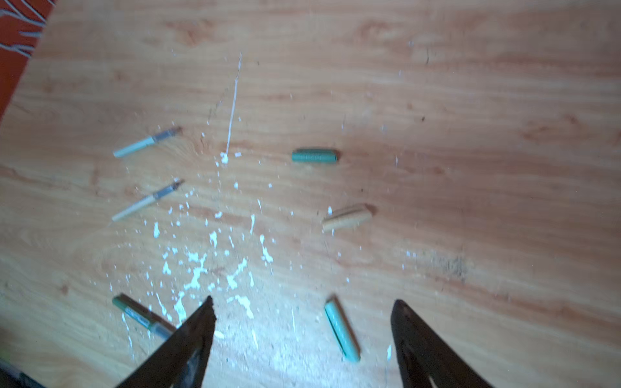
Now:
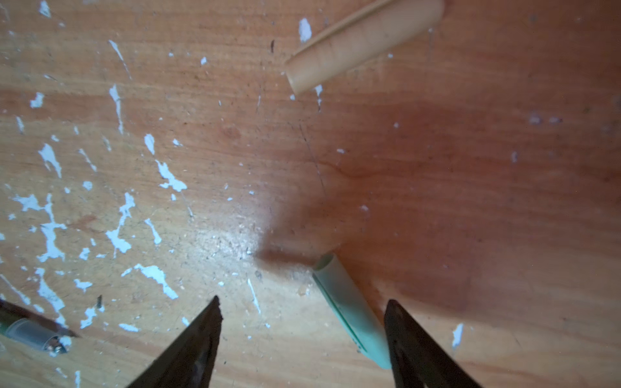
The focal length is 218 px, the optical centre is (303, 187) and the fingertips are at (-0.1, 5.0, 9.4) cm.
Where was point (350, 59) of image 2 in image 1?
[344, 224]
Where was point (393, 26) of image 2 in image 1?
[357, 217]
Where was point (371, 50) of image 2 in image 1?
[351, 222]
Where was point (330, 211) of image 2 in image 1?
[333, 280]
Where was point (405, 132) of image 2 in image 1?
[363, 251]
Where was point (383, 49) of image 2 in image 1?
[355, 223]
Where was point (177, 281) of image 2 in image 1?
[255, 307]
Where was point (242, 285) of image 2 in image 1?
[288, 313]
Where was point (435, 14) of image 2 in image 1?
[369, 217]
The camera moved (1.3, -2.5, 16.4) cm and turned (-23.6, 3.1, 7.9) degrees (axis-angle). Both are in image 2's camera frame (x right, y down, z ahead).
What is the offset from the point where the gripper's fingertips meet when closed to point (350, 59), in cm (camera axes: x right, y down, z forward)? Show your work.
Same point in image 1: (344, 224)
Lens distortion: small, but non-square pixels can throw off triangulation
Depth by eye ≈ 8.4 cm
Right of the camera ≈ 1.8 cm
Down from the camera ≈ -4.6 cm
From the fingertips = (right, down, depth) - fingertips = (1.8, -4.6, 8.4) - (-0.1, 5.0, 9.4) = (1.9, -9.6, -1.0) cm
Between the fingers? no
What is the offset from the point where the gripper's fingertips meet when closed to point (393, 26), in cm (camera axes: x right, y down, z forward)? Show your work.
Same point in image 1: (357, 217)
Lens distortion: small, but non-square pixels can throw off triangulation
Depth by eye ≈ 7.8 cm
Right of the camera ≈ 3.2 cm
Down from the camera ≈ -5.5 cm
From the fingertips = (right, down, depth) - fingertips = (3.2, -5.5, 7.8) - (-0.1, 5.0, 9.4) = (3.3, -10.5, -1.6) cm
Between the fingers? no
